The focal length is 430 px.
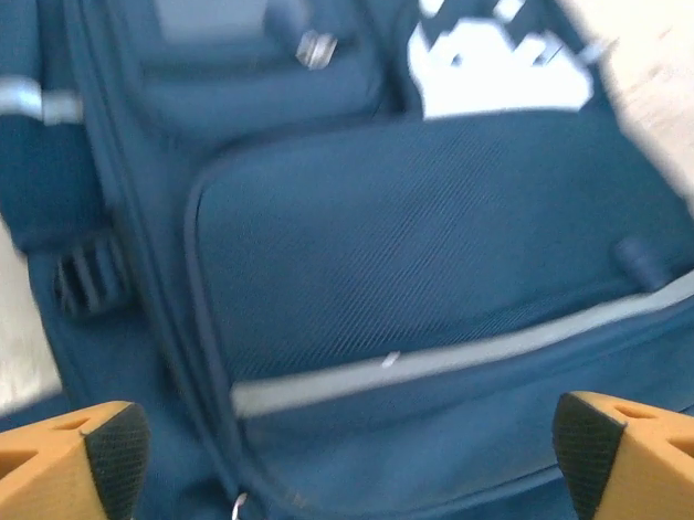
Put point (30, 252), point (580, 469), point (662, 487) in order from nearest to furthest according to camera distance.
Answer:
point (662, 487) → point (580, 469) → point (30, 252)

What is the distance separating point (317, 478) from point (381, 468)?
2.4 cm

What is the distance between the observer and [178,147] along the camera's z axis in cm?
20.0

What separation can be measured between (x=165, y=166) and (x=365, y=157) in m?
0.09

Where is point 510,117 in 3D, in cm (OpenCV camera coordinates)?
(8.7, -7.6, 23.0)

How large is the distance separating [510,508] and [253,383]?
0.14 meters

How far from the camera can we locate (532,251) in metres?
0.20

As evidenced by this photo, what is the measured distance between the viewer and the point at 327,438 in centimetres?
16.0

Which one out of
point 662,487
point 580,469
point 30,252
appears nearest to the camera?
point 662,487

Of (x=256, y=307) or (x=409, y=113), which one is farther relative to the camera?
(x=409, y=113)

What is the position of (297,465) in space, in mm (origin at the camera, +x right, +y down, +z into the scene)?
(-18, 77, 160)

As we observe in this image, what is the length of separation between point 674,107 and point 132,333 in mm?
520

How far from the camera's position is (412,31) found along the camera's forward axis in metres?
0.24

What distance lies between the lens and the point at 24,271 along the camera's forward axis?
0.22m

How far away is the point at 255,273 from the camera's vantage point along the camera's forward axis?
0.554ft

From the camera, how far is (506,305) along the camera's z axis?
187 mm

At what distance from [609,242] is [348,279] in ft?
0.45

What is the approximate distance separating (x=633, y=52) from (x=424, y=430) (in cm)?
46.7

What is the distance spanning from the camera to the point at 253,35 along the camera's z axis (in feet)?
0.75

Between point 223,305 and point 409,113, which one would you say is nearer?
point 223,305

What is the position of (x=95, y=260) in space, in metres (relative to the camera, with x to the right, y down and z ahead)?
(-0.120, 0.000, 0.203)

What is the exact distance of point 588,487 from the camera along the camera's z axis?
83 millimetres

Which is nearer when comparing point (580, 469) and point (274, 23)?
point (580, 469)
